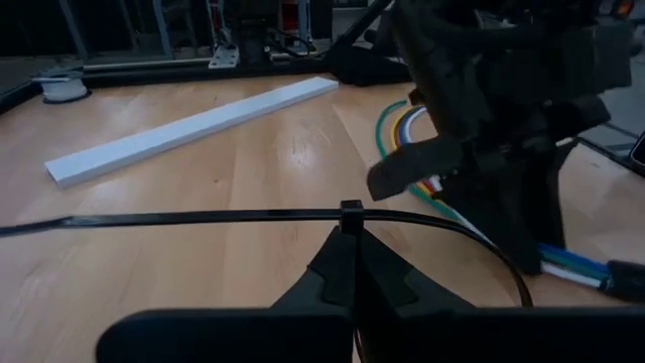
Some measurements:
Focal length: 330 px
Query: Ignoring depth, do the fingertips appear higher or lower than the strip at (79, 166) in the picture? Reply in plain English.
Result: The fingertips are lower in the picture.
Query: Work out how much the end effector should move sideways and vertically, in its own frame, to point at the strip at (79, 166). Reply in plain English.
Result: To center the strip at (79, 166) on the tool axis, the gripper moves 25.1 centimeters to the left and 3.6 centimeters down.
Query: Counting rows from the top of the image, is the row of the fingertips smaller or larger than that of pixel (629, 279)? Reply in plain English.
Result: The row number is smaller for the fingertips.
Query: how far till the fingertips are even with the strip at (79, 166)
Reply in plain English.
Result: Projected onto the approach axis, the distance from the fingertips to the strip at (79, 166) comes to 20.5 centimeters.
